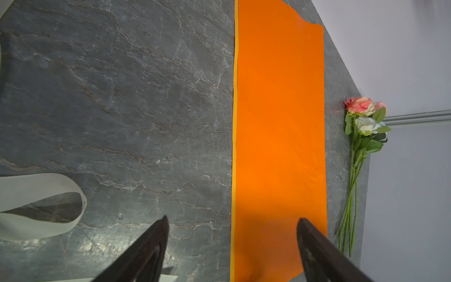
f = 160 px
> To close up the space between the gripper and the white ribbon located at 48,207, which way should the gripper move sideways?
Left.
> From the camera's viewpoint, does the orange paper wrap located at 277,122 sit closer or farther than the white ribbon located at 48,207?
Farther.
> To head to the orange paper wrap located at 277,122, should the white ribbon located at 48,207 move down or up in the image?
Up.
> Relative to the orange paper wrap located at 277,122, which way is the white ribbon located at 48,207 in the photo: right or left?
Left.
